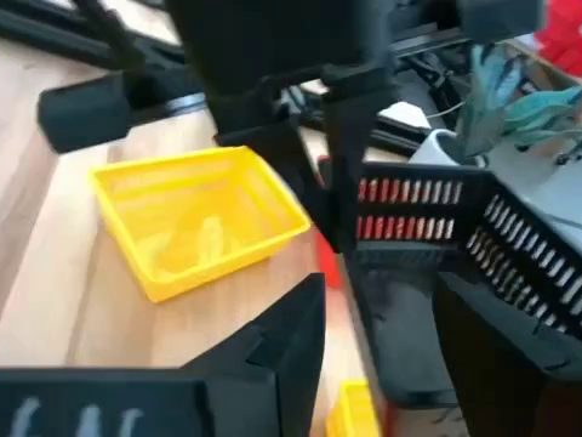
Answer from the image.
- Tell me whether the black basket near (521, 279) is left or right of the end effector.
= right
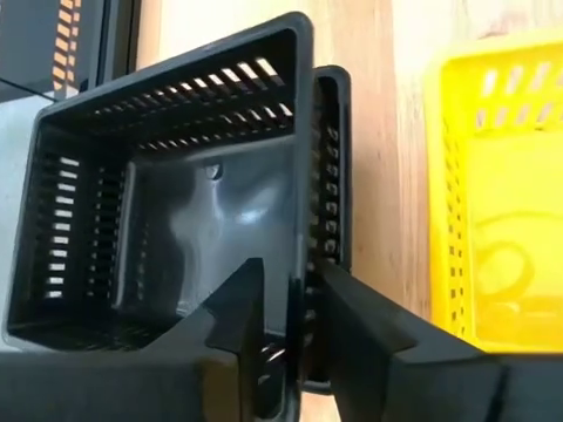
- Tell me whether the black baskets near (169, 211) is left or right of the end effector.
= left
